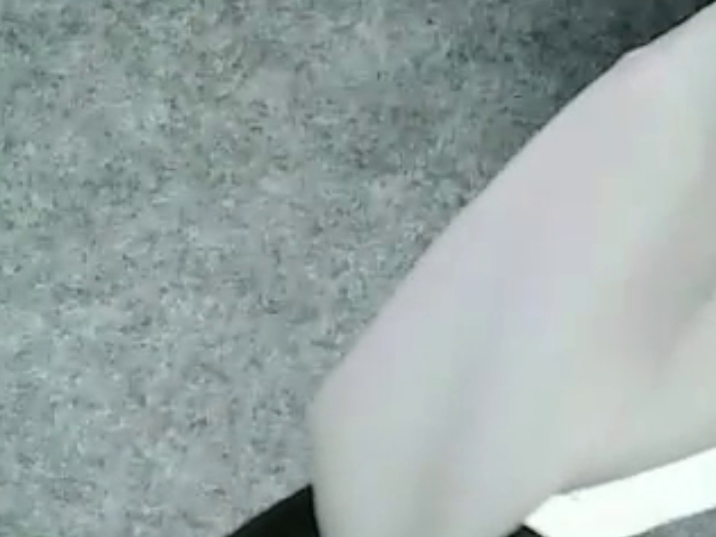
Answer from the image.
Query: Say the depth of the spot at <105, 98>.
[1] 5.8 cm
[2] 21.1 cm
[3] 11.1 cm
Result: [2] 21.1 cm
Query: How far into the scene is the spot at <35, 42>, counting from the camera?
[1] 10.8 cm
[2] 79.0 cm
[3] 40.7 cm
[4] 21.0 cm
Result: [4] 21.0 cm
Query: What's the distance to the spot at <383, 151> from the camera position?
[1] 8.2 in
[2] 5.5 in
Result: [1] 8.2 in
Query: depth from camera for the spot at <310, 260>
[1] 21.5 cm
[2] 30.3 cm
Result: [1] 21.5 cm
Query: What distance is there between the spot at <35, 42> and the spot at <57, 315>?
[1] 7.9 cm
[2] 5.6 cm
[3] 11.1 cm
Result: [2] 5.6 cm
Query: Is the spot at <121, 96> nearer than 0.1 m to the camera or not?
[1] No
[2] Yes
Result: [1] No
